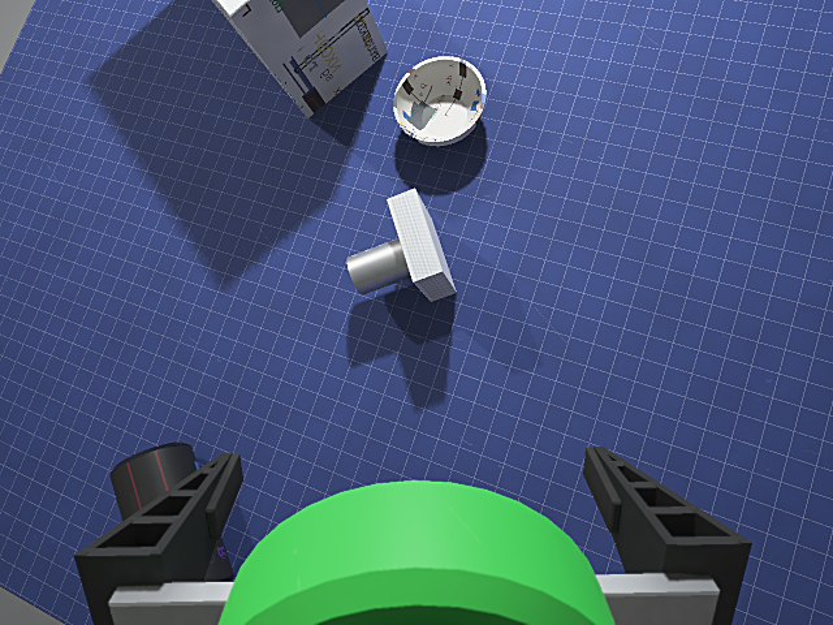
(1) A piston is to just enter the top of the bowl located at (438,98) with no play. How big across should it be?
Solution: 7.6 centimetres
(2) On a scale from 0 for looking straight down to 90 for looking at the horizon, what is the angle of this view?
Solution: 17°
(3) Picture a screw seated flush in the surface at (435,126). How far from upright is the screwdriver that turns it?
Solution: 1°
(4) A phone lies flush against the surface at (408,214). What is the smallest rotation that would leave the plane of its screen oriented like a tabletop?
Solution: 0°
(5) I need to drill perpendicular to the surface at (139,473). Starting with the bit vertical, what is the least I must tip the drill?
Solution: 16°
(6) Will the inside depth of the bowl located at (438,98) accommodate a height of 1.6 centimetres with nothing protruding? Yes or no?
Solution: yes
